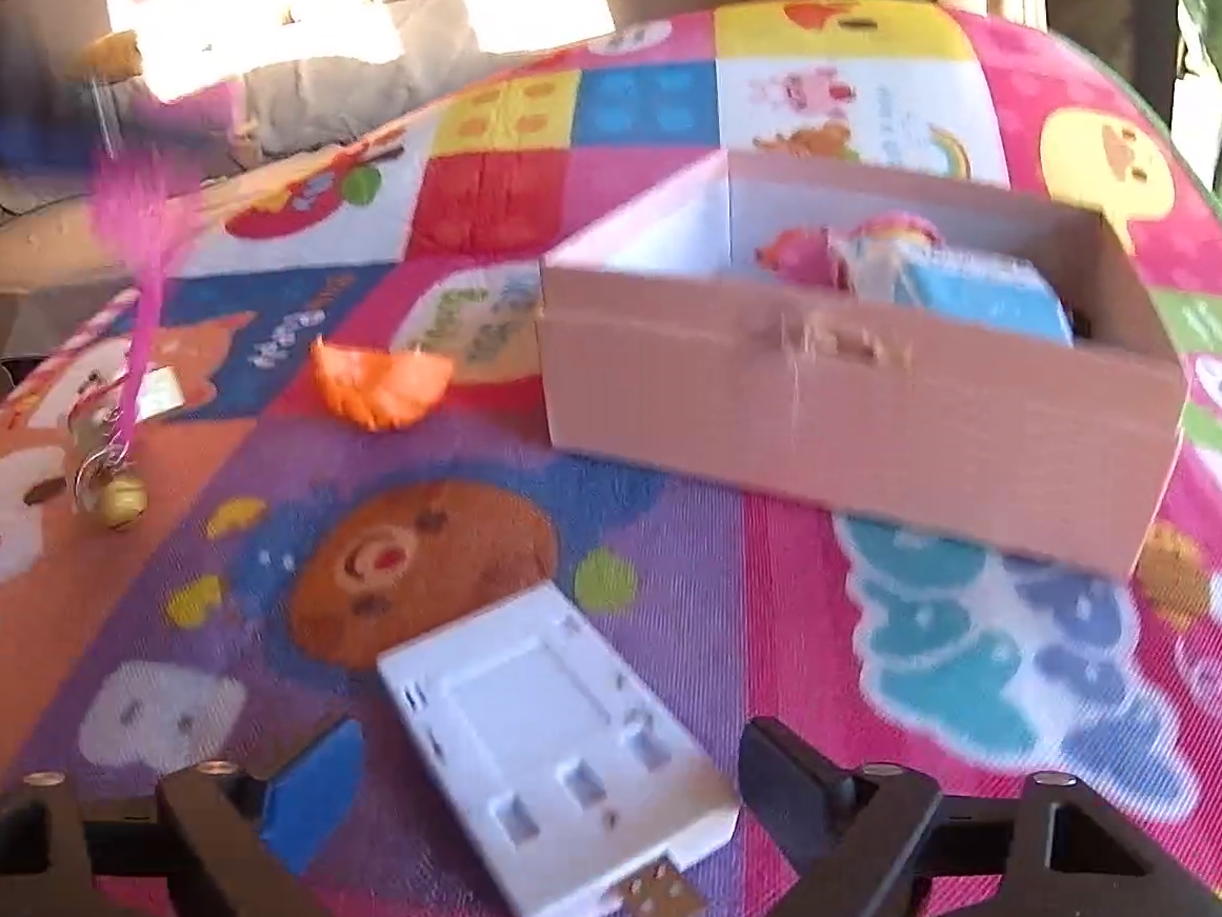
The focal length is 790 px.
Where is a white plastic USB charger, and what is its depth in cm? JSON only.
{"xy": [559, 746], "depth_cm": 15.8}
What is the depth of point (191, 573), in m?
0.25
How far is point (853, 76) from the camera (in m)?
0.46
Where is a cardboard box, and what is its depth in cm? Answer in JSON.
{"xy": [854, 399], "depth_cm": 20.9}
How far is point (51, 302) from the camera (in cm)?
107.0
